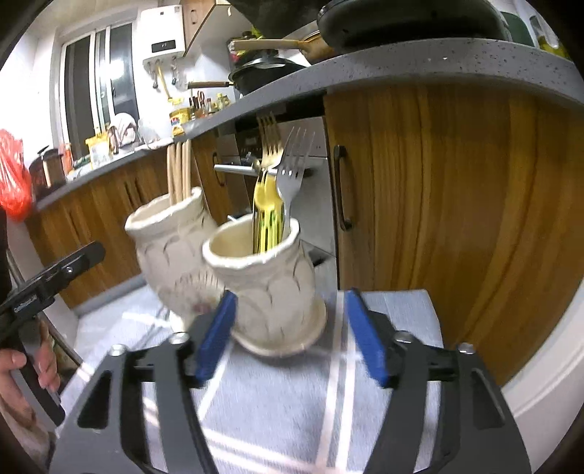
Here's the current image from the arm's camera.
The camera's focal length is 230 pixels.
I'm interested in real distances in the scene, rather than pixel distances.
[INFO] range the point at (158,307) to the point at (156,180): 105.7 cm
[INFO] nearest to cam (the point at (178,185)|the point at (224,71)): the point at (178,185)
[INFO] far object the point at (104,189) vs the point at (138,121): the point at (138,121)
[INFO] distance camera to the point at (158,307): 28.0 cm
[INFO] direct distance the point at (178,185)–the point at (224,71): 166.8 cm
